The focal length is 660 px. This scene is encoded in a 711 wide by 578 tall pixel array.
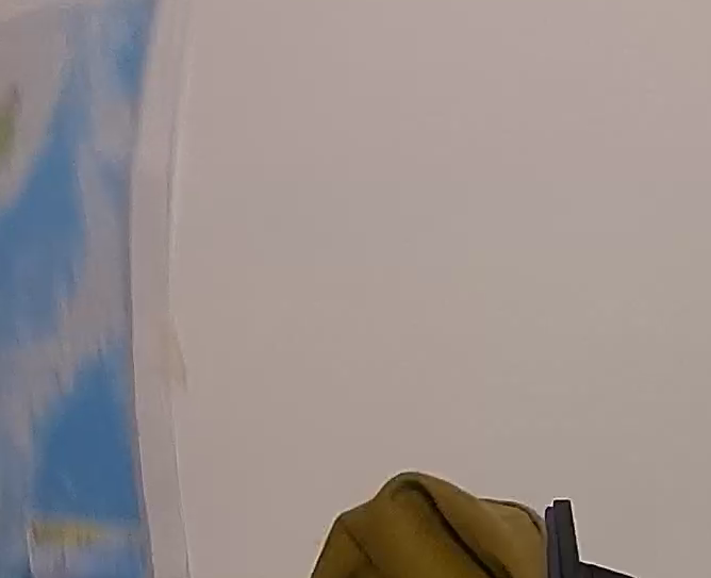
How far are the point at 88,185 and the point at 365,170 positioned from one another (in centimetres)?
22.4

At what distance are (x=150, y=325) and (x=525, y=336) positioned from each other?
26.8 centimetres

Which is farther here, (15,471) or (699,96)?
(15,471)

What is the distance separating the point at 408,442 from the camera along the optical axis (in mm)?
425

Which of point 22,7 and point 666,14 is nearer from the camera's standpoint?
point 666,14

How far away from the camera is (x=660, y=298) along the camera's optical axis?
0.39 m

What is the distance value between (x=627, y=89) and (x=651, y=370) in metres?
0.19

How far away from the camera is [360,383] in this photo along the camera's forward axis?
43.3cm

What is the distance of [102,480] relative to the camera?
0.48 m

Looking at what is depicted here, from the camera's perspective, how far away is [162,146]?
470mm

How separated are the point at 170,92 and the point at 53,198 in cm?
12.8

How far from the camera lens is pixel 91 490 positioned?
1.574 feet

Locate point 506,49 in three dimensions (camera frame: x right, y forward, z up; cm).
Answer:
(9.5, 41.8, 16.5)

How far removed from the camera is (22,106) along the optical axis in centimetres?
50.7

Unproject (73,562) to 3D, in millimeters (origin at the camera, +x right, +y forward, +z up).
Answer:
(-251, 484, -215)

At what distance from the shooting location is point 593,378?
1.314ft

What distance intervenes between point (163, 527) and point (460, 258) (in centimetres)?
29.8

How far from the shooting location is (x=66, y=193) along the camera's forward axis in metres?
0.49

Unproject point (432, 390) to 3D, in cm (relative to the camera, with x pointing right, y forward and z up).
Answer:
(5.0, 42.3, -6.6)

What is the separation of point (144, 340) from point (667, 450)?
381 mm

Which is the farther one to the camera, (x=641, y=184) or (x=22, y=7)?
(x=22, y=7)
